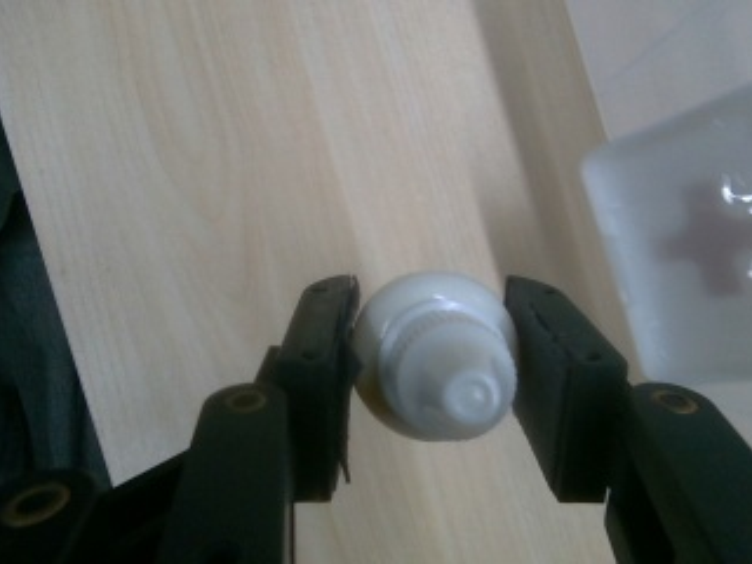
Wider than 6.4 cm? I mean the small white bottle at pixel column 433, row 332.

No.

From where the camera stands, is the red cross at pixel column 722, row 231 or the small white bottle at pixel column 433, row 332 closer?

It's the small white bottle.

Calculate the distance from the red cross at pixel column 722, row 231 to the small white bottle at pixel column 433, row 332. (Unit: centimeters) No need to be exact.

It's about 9 cm.

